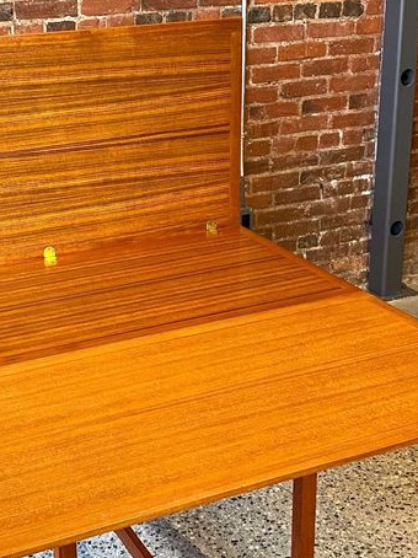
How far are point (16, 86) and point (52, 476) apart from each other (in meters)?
1.10

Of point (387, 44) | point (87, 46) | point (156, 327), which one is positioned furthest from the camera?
point (387, 44)

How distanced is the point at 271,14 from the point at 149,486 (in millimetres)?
2285

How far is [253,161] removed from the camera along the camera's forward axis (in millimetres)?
3313

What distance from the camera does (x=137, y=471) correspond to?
1.31 m

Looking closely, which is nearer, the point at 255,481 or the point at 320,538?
the point at 255,481

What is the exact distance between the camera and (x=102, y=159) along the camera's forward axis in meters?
2.20

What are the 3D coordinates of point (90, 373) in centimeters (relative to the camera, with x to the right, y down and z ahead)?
(-21, 16, 159)

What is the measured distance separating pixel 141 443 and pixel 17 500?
0.22 metres

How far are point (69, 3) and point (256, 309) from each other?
1411 mm

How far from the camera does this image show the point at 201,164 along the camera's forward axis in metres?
2.33

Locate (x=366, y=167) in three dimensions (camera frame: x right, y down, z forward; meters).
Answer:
(0.61, -0.43, 3.61)

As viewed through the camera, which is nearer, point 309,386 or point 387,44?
point 309,386

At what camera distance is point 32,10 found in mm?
2750

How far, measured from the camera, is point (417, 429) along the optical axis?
1425 millimetres

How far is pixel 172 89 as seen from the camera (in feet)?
7.44

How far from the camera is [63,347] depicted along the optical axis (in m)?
1.69

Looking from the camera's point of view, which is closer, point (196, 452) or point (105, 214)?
point (196, 452)

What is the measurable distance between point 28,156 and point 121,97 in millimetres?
274

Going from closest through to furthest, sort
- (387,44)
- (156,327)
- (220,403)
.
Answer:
(220,403)
(156,327)
(387,44)

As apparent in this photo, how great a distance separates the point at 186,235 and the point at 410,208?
1.69 meters

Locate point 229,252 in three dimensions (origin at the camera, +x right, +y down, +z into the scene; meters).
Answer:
(0.05, -0.06, 2.21)

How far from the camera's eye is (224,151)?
2362 millimetres
